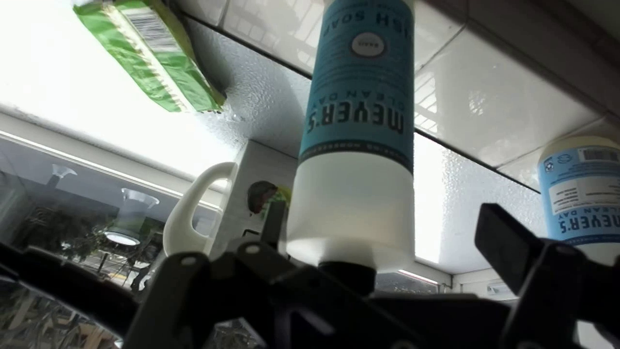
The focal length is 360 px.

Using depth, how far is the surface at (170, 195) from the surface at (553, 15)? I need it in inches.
About 21.0 inches apart.
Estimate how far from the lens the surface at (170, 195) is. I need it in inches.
Approximately 22.2 inches.
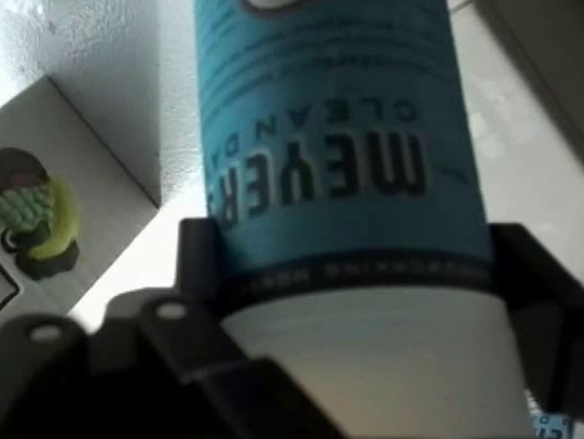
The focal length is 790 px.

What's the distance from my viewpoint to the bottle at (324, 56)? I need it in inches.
Looks like 5.9 inches.
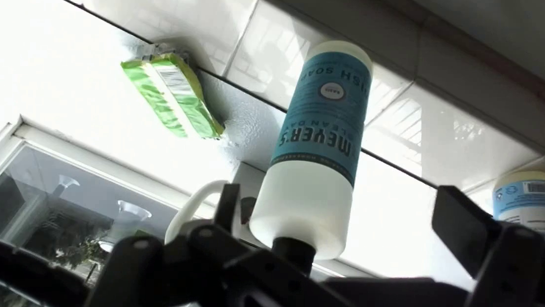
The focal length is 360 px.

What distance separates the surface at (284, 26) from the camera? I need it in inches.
That's 12.4 inches.
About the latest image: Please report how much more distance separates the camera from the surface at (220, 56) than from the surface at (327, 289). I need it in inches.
Close to 10.9 inches.
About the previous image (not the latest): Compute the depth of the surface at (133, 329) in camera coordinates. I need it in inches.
I'd say 4.8 inches.
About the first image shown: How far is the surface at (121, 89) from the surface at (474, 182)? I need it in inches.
It's about 16.0 inches.
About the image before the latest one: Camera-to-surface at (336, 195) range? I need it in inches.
About 5.5 inches from the camera.
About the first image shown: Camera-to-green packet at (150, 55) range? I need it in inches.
Roughly 11.7 inches from the viewpoint.
